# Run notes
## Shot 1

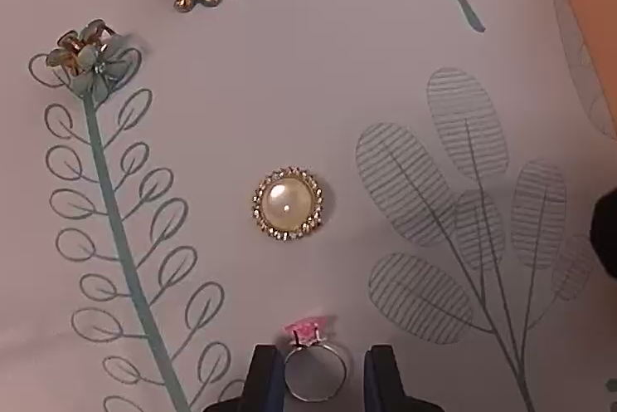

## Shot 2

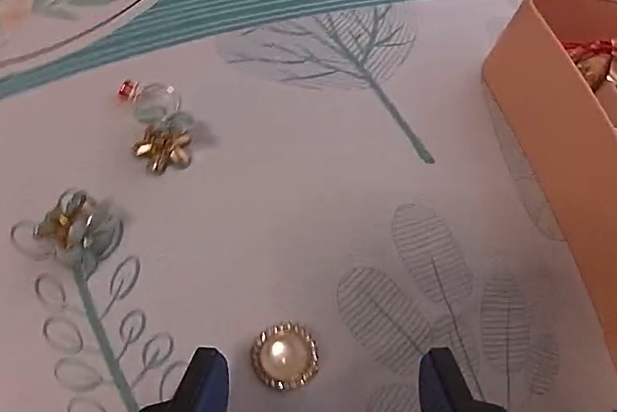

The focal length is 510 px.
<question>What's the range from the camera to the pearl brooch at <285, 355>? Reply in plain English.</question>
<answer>In camera coordinates, the pearl brooch at <285, 355> has a depth of 14.9 cm.</answer>
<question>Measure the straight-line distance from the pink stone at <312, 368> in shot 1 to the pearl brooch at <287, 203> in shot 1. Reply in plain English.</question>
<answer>distance from the pink stone at <312, 368> in shot 1 to the pearl brooch at <287, 203> in shot 1 is roughly 4.6 cm</answer>
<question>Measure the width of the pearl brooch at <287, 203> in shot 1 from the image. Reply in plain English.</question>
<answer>The span of the pearl brooch at <287, 203> in shot 1 from edge to edge is 2.0 cm.</answer>
